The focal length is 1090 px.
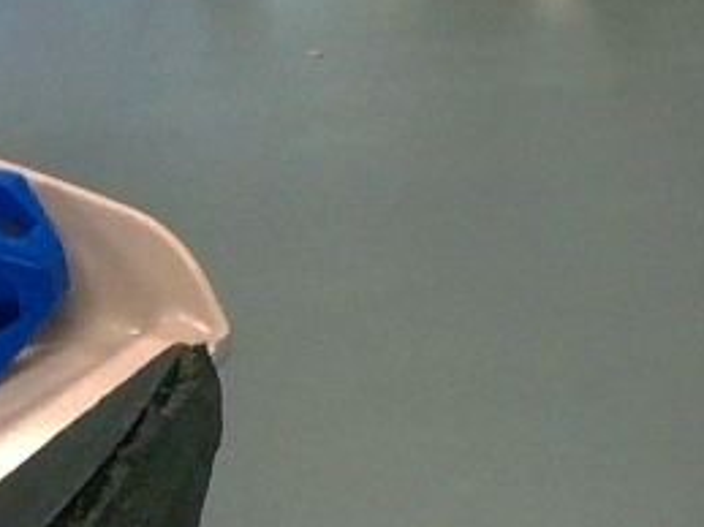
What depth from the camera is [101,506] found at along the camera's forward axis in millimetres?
85

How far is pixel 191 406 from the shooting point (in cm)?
9.9

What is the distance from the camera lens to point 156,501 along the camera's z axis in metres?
0.092

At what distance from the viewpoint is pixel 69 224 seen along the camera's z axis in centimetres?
31.4

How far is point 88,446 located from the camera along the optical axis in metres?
0.090

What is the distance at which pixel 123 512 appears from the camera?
0.287 feet

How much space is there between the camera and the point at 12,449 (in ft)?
0.910
